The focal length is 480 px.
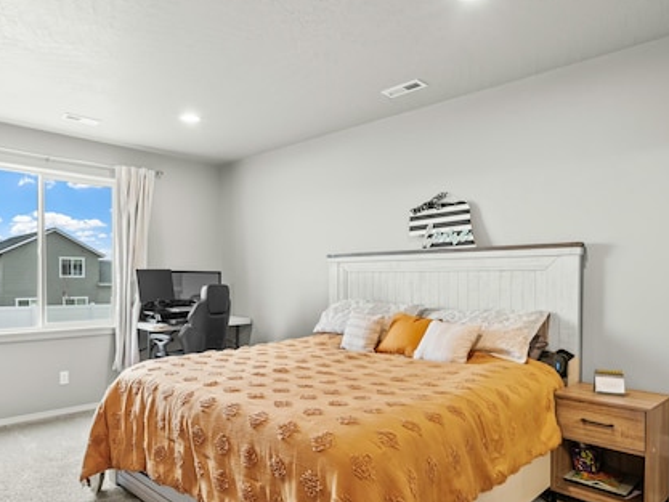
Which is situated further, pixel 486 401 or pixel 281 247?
pixel 281 247

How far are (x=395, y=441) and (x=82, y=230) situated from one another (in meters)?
3.96

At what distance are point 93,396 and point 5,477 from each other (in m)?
1.60

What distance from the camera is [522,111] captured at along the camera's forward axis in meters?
3.39

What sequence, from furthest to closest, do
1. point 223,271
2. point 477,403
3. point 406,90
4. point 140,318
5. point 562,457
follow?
point 223,271 → point 140,318 → point 406,90 → point 562,457 → point 477,403

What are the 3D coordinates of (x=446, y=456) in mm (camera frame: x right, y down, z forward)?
(406, 761, 1780)

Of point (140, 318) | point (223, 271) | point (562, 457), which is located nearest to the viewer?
point (562, 457)

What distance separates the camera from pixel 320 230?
455 centimetres

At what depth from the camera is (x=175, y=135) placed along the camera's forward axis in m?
4.31

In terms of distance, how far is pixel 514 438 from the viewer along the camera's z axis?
2251 millimetres

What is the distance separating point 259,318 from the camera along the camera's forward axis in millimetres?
5074

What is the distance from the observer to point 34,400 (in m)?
3.80

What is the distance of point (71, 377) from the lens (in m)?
4.06

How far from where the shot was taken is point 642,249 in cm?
289

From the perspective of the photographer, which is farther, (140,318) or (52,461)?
(140,318)

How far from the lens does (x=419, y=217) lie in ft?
12.4

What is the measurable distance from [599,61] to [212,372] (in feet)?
9.47

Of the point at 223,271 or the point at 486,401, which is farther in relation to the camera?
the point at 223,271

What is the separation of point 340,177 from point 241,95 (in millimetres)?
1280

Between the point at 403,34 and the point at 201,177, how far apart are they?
10.8 ft

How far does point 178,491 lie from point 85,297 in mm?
2986

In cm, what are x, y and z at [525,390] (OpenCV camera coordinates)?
(94, 70, 248)

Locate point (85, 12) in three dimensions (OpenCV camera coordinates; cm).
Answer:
(-121, -116, 224)
